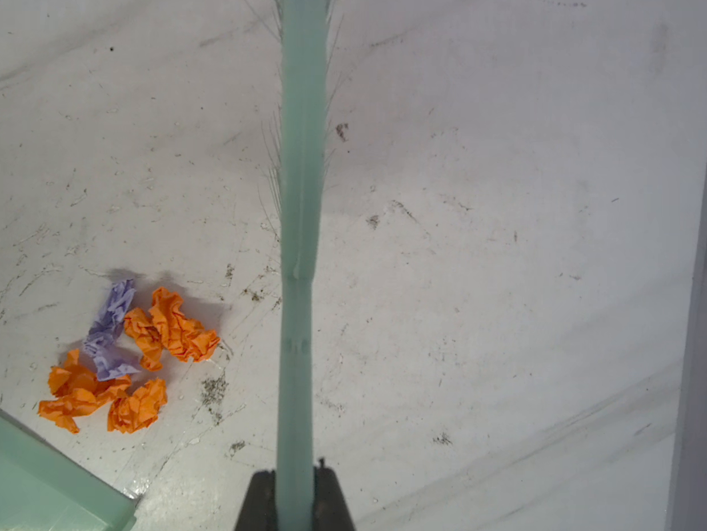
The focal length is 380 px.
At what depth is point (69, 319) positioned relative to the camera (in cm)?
19.4

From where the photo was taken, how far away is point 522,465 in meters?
0.29

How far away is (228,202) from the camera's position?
0.22 m

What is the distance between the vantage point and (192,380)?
218 mm

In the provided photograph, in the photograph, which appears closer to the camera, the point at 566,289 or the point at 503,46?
the point at 503,46

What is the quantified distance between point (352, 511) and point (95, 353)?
0.19m

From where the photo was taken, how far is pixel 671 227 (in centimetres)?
32.8

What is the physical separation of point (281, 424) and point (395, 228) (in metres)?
0.18

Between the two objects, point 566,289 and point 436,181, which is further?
point 566,289

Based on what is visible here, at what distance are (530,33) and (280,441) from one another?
0.982 ft

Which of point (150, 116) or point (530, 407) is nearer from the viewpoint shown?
point (150, 116)

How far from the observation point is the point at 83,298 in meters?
0.20

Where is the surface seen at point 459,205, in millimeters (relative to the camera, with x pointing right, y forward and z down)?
(67, 271, -37)

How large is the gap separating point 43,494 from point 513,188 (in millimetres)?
342

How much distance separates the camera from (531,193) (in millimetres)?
288

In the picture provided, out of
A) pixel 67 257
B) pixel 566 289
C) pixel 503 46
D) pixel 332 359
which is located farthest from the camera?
pixel 566 289

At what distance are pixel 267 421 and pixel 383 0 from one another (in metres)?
0.26

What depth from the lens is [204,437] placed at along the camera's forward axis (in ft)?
0.73

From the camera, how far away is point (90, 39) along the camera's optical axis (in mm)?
193

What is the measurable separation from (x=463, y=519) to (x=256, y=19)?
0.33 meters

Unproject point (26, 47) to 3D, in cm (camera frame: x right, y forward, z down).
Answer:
(-17.7, 18.3, -11.1)

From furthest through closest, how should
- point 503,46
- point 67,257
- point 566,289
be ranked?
point 566,289 > point 503,46 > point 67,257

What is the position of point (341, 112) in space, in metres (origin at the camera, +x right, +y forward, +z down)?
(-0.010, 0.242, -0.089)
